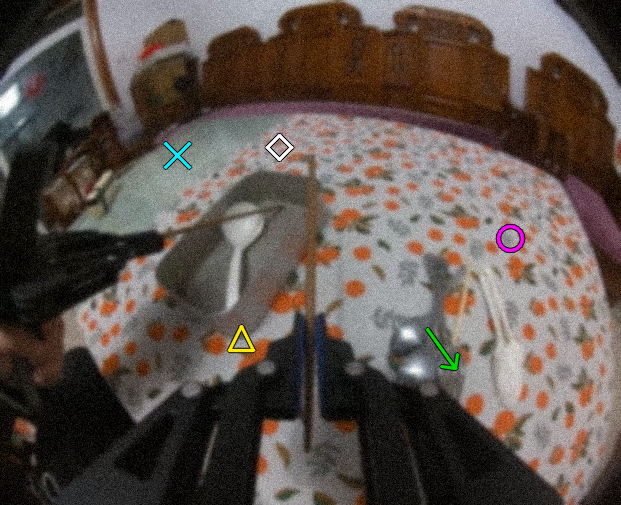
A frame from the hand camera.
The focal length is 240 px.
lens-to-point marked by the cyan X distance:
607 mm
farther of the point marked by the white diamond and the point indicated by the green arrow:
the point marked by the white diamond
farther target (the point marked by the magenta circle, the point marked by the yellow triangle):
the point marked by the magenta circle
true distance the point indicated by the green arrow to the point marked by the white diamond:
520 mm
